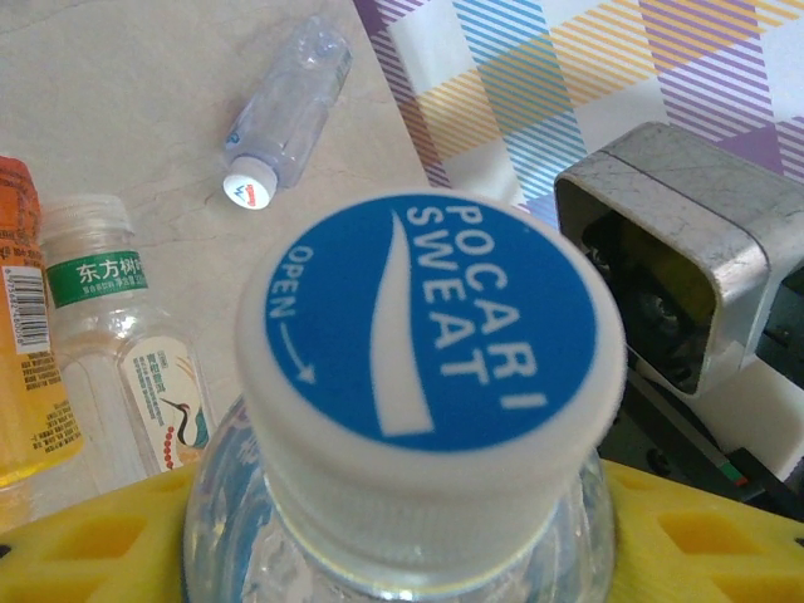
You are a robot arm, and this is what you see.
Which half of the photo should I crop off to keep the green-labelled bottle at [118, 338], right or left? Right.
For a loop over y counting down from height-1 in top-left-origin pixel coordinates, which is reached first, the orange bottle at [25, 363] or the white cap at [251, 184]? The orange bottle.
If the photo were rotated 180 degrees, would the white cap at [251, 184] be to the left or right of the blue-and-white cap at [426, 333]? Right.
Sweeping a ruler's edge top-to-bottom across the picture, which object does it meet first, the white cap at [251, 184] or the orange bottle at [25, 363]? The white cap.
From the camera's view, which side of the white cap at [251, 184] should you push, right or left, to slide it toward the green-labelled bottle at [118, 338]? Right.
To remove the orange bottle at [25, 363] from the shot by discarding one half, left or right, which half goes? Left.
